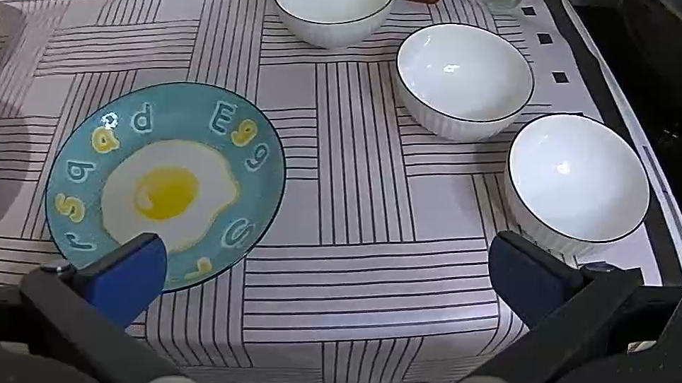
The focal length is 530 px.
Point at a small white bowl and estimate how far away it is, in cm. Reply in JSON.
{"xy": [465, 81], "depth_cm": 47.6}
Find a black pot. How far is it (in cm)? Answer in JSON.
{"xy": [681, 20], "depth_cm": 43.3}
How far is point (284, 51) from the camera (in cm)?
53.6
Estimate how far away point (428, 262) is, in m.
0.384
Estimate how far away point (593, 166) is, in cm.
39.4
